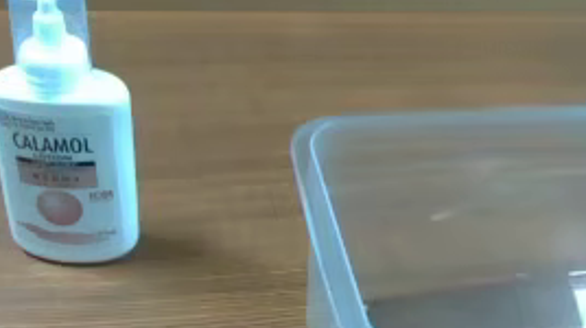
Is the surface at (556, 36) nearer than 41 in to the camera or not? yep
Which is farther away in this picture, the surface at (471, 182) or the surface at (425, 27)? the surface at (425, 27)
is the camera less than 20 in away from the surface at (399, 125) yep
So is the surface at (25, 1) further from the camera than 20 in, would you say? nope
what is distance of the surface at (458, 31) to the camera 24.0 in
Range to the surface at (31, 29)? 11.6 in
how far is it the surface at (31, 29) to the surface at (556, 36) 18.6 in
